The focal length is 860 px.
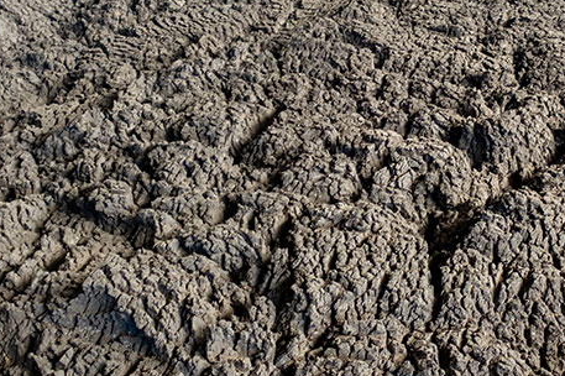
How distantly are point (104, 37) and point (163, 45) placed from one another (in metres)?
0.45

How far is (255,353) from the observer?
10.5 feet

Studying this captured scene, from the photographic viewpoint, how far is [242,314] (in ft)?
11.1

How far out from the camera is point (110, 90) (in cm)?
518

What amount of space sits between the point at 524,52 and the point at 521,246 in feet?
6.29

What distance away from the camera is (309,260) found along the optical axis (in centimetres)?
344

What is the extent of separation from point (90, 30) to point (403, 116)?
256 centimetres

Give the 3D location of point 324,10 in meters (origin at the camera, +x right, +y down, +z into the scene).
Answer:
(0.29, -1.22, 5.86)

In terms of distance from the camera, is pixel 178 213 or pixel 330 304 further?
pixel 178 213

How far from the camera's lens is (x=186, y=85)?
197 inches

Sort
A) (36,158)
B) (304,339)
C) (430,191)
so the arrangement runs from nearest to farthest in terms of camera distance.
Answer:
(304,339), (430,191), (36,158)

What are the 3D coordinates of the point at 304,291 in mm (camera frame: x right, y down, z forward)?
(88, 389, 3326)

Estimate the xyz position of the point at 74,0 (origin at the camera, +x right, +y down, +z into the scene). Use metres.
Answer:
(-1.53, -1.39, 6.44)

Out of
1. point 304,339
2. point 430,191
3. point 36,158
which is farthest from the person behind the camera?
point 36,158

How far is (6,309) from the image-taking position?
356cm

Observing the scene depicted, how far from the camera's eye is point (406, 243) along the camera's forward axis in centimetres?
352

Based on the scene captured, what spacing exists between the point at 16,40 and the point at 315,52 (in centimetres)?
214

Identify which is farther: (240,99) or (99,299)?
(240,99)

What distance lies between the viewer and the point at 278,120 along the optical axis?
14.6 ft

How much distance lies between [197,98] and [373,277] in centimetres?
193

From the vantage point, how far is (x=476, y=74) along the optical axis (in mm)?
4747

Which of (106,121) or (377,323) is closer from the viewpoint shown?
(377,323)

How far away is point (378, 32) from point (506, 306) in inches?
95.5
